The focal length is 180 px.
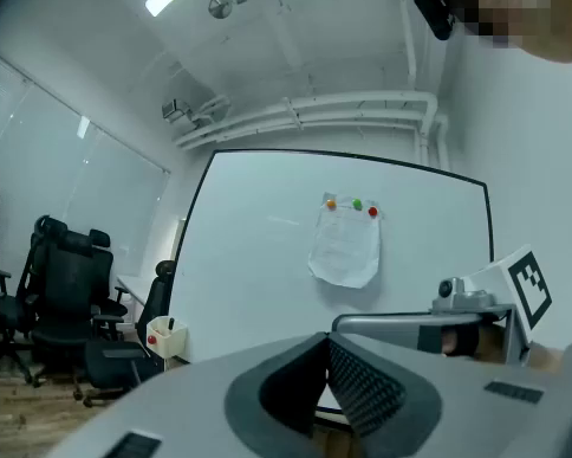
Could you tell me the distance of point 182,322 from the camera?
1.959 ft

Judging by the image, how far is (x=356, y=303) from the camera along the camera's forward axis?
0.46 meters

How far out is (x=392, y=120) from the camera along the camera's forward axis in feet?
4.54

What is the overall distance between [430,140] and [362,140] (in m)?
0.68

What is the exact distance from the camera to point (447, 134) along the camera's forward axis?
1186 millimetres

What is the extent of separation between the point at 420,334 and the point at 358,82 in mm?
2482

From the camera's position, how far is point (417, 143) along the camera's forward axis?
4.125 ft

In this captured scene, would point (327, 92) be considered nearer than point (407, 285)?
No

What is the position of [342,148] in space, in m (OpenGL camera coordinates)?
(0.546, 0.837, -1.694)

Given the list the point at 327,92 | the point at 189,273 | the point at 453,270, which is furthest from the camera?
the point at 327,92

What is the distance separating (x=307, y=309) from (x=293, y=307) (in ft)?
0.14

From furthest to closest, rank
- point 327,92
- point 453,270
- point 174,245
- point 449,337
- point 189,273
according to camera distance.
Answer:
1. point 174,245
2. point 327,92
3. point 189,273
4. point 453,270
5. point 449,337

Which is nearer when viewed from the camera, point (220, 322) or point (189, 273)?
point (220, 322)

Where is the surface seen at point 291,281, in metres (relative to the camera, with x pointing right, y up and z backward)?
(0.013, -0.157, -0.527)

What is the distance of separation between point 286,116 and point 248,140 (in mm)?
689

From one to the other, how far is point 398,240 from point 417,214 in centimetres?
11.9

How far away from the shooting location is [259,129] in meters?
1.95

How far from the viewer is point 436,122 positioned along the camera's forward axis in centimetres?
110.8

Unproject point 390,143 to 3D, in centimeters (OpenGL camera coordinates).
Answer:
(98.6, 86.9, -148.1)

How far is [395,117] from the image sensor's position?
1281mm

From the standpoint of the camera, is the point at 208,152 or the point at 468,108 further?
the point at 208,152

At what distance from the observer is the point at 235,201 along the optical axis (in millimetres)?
671

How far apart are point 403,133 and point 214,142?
2598mm
